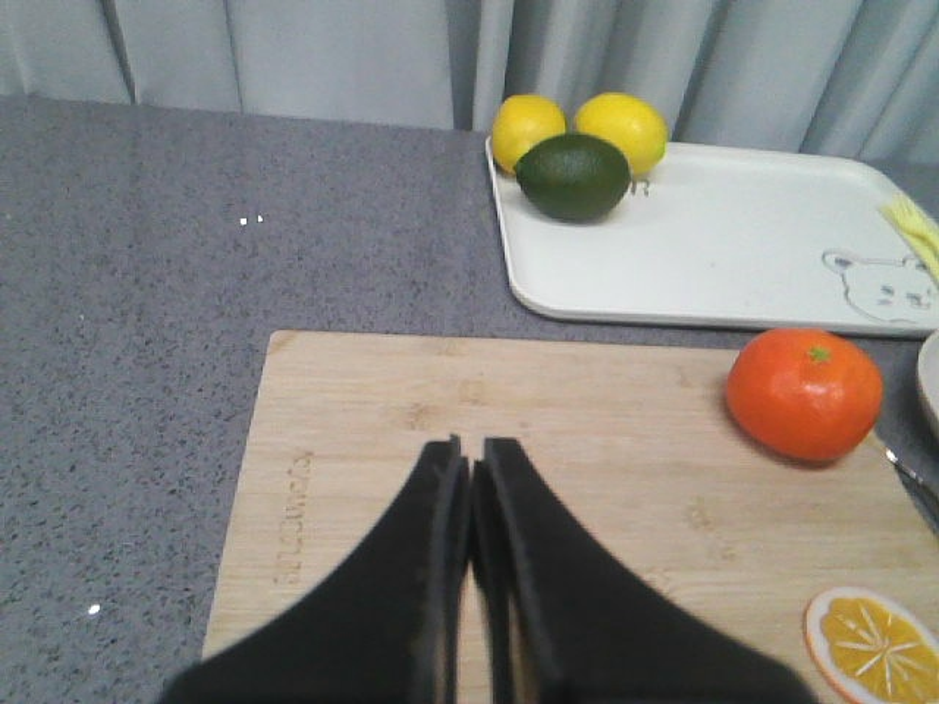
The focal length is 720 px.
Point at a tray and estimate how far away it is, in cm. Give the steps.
Position in the image: (738, 238)
Edge pixels: (501, 224), (907, 246)
Size in pixels = sqrt((907 - 501)**2 + (246 - 224)**2) = 407 px
Physical size ~ 33.7 cm
Depth = focal length * physical size / size in pixels = 720 * 33.7 / 407 = 59.6 cm
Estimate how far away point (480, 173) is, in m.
0.608
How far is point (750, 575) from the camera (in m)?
0.318
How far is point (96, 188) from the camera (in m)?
0.516
